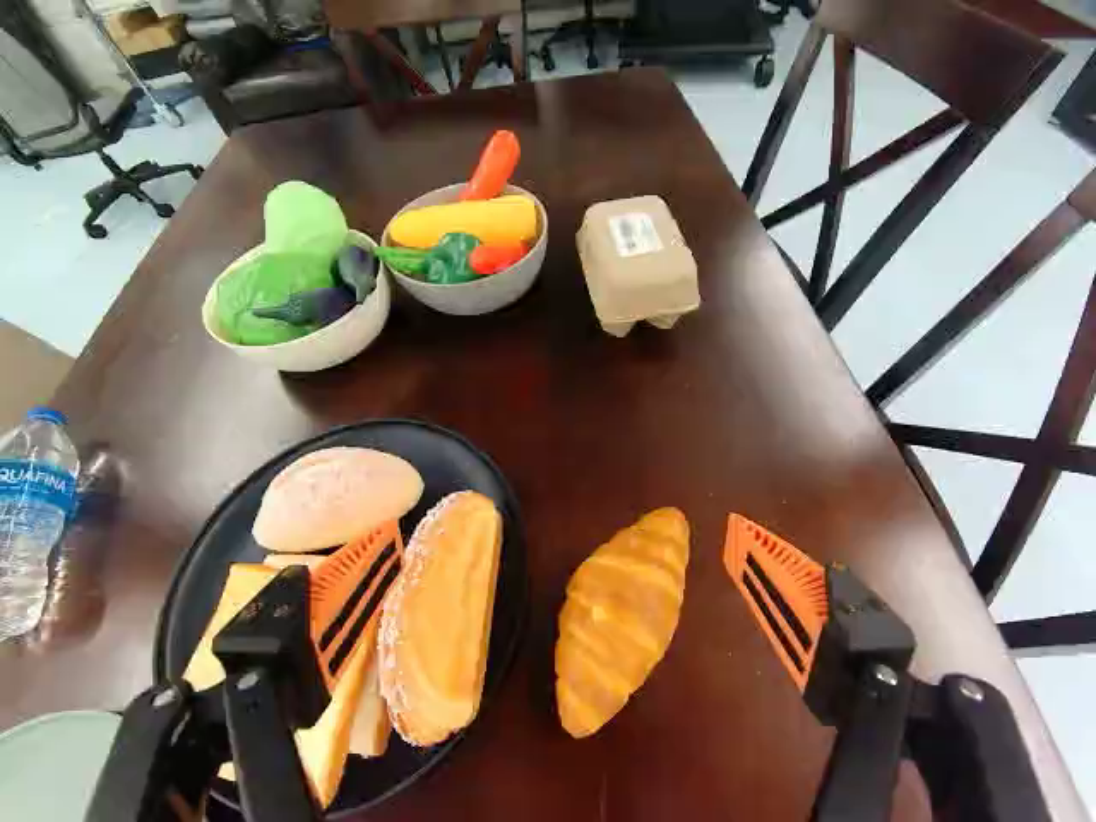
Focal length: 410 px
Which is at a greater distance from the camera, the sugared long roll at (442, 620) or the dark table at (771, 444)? the dark table
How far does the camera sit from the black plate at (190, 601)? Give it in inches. 11.2 in
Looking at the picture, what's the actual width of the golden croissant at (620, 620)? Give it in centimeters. 6.5 cm
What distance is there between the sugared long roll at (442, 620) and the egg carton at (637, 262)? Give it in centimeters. 31.2 cm
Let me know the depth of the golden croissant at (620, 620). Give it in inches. 9.1 in
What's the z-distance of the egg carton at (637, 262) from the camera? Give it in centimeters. 35.6 cm
